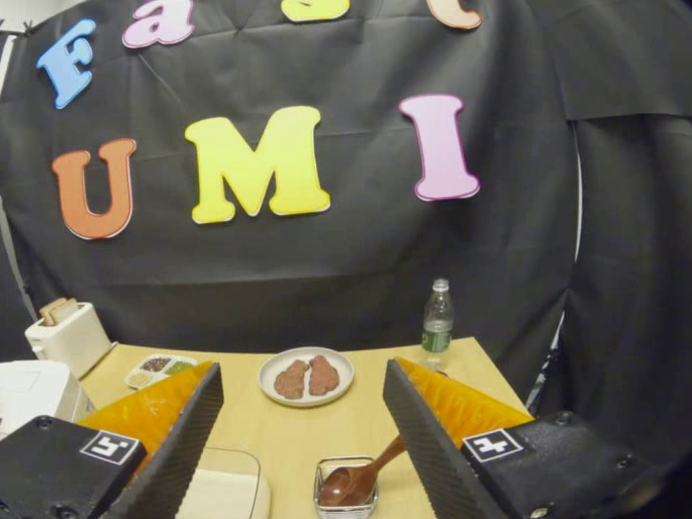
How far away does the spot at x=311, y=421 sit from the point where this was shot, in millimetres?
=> 529
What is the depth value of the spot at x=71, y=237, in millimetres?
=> 712
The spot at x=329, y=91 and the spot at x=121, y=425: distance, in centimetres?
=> 88.7
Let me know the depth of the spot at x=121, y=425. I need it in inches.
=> 2.9
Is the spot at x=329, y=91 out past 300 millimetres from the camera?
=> yes
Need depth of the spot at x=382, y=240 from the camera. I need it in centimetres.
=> 82.4
